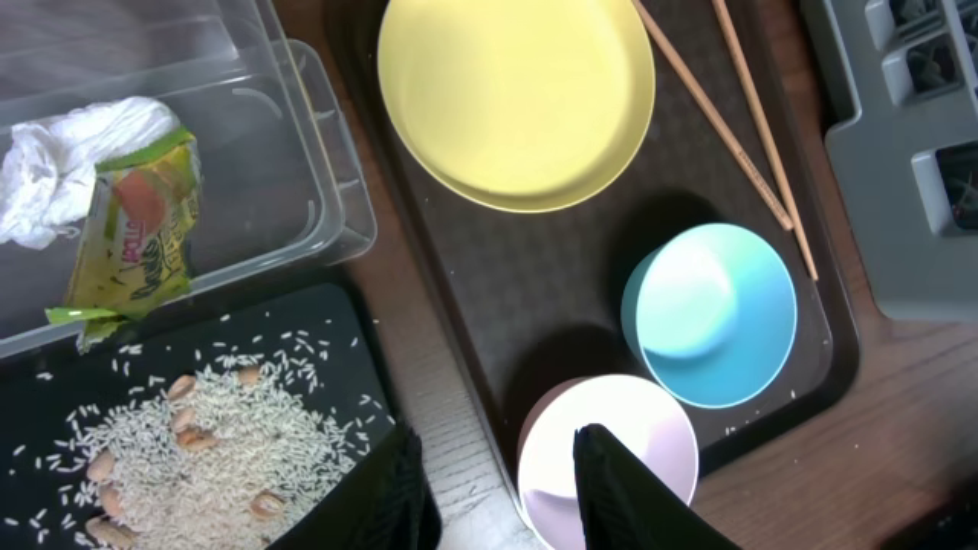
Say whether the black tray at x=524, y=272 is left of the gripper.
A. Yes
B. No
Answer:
B
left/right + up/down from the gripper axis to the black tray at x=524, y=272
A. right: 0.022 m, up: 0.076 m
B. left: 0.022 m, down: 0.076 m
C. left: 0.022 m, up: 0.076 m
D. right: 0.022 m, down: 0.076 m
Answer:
D
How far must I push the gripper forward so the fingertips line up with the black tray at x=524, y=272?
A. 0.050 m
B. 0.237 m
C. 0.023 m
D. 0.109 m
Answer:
B
